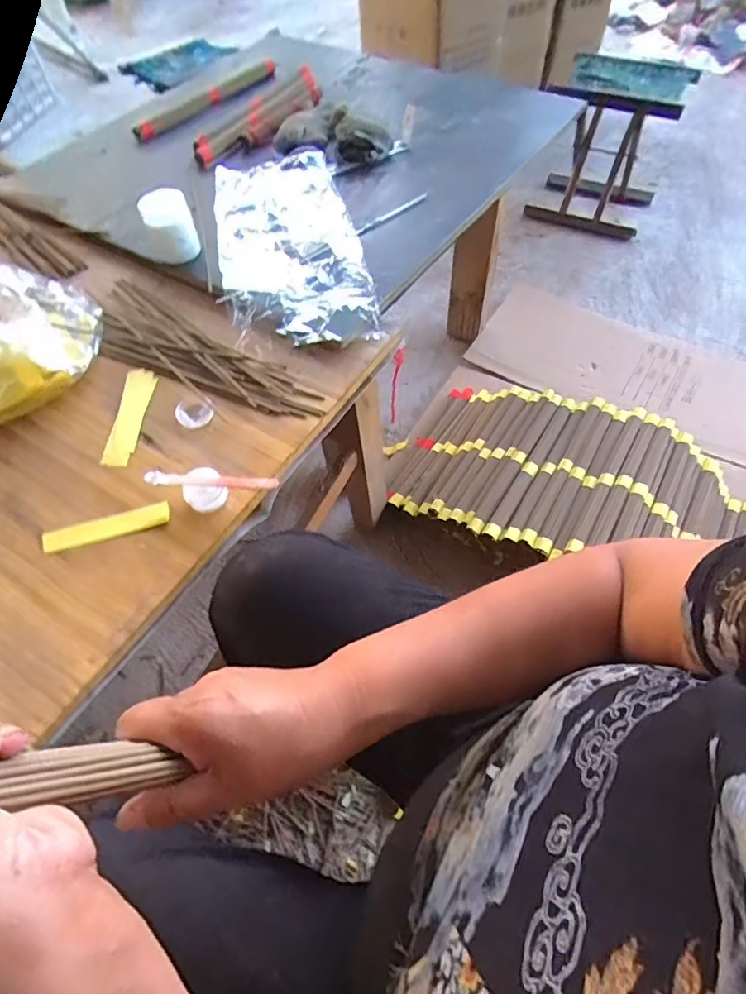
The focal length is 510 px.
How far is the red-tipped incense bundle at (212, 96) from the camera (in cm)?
92.8
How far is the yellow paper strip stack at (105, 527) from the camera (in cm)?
47.2
